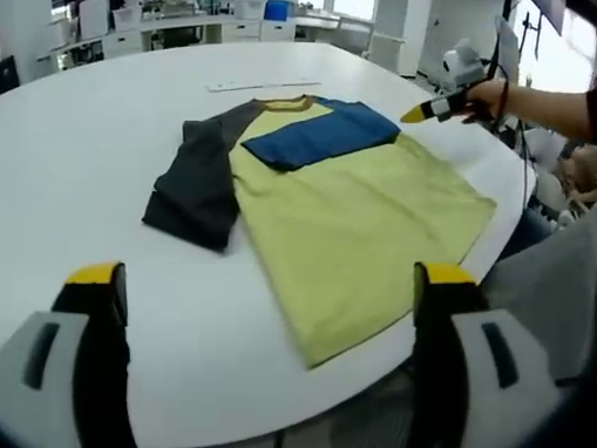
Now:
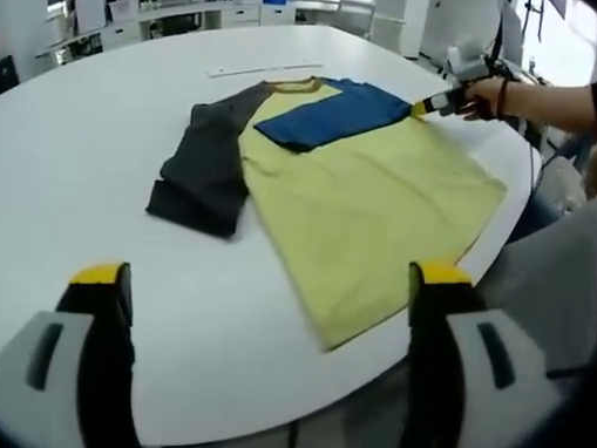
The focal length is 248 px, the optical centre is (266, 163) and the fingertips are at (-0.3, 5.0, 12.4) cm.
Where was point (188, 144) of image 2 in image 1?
[181, 161]
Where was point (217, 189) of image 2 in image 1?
[208, 207]
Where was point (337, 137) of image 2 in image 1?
[324, 157]
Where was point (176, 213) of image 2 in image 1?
[171, 224]
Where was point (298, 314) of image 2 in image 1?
[283, 332]
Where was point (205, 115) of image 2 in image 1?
[196, 132]
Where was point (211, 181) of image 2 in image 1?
[203, 198]
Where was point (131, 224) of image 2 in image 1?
[127, 233]
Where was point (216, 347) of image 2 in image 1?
[205, 358]
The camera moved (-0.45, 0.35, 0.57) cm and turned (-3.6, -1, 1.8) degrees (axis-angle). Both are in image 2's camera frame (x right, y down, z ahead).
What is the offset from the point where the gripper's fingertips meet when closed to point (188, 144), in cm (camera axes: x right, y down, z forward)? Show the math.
In image 1: (181, 161)
Lens distortion: small
Without the rotation = (181, 161) rotated by (3.6, 1, -1.8) degrees = (185, 148)
Parallax in y = 148 − 144 = 4 px, too small to triangulate
Estimated depth ≈ 30.9 cm
Right of the camera ≈ -10.2 cm
Down from the camera ≈ -2.4 cm
From the fingertips = (right, down, depth) − fingertips = (-10.2, -2.4, 30.9) − (-0.3, 5.0, 12.4) = (-9.9, -7.4, 18.5) cm
Would the fingertips close on that exact spot? no
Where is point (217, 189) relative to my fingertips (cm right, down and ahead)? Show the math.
In image 1: (208, 207)
Lens distortion: small
Without the rotation = (208, 207) rotated by (3.6, 1, -1.8) degrees = (214, 193)
Parallax in y = 193 − 189 = 4 px, too small to triangulate
Estimated depth ≈ 25.2 cm
Right of the camera = (x − centre x) × depth ÷ focal length = (217 − 266) × 25.2 ÷ 248 = -5.0 cm
Down from the camera = (y − centre y) × depth ÷ focal length = (189 − 163) × 25.2 ÷ 248 = 2.6 cm
From the fingertips = (right, down, depth) − fingertips = (-5.0, 2.6, 25.2) − (-0.3, 5.0, 12.4) = (-4.7, -2.4, 12.8) cm
Would the fingertips close on that exact spot? no
